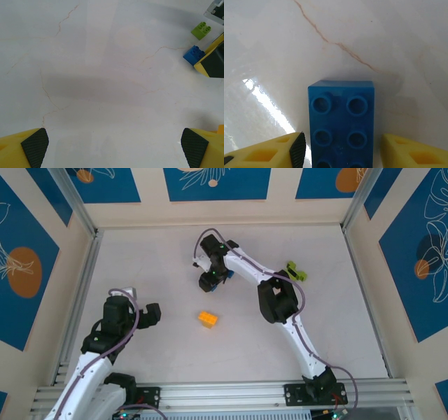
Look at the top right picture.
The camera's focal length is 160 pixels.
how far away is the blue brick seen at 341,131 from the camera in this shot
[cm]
About 7.6 centimeters.

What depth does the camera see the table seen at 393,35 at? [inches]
About 3.2 inches.

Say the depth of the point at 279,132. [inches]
About 4.1 inches.

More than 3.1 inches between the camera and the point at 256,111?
Yes.

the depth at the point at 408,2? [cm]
About 7.7 centimeters.

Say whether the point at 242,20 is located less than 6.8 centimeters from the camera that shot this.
No.

